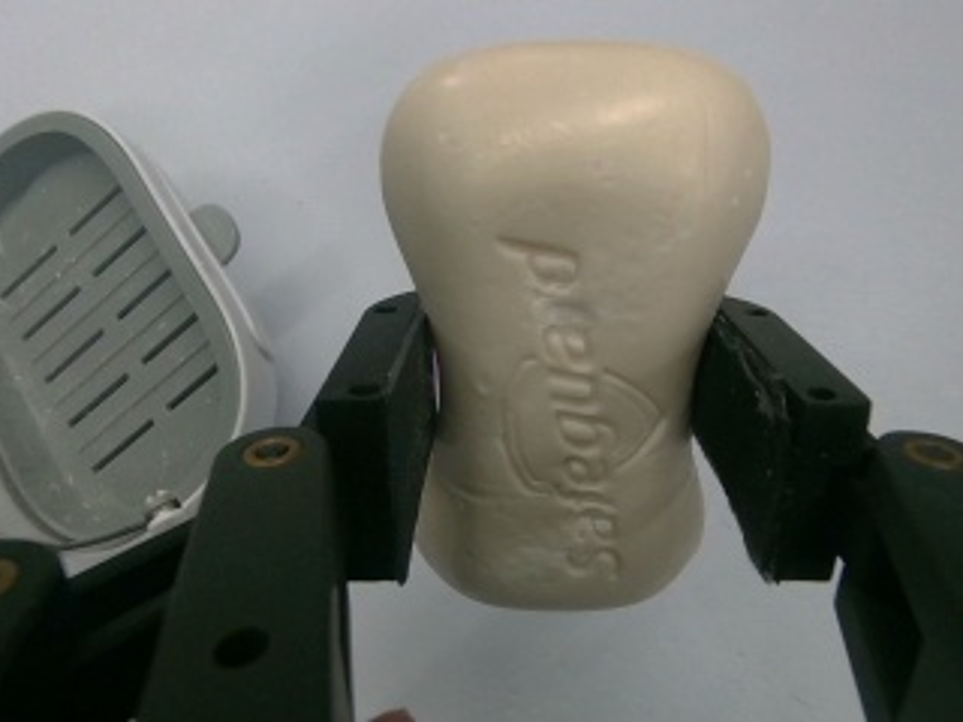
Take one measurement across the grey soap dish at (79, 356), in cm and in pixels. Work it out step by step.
True size ~ 12.3 cm
Opposite edges: (9, 130), (118, 537)
Apparent size = sqrt((118 - 9)**2 + (537 - 130)**2) = 421 px
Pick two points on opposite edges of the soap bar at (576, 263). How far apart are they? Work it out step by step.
True size ~ 8.4 cm
Opposite edges: (576, 43), (576, 609)
Apparent size = 609 - 43 = 566 px
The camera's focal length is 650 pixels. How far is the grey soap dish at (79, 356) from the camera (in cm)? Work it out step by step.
Distance = focal length * true size / apparent size = 650 * 12.3 / 421 = 19.0 cm
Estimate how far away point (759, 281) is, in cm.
23.3
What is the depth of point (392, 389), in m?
0.08
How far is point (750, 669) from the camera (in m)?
0.20
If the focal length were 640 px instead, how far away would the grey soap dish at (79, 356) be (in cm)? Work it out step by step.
Distance = focal length * true size / apparent size = 640 * 12.3 / 421 = 18.7 cm
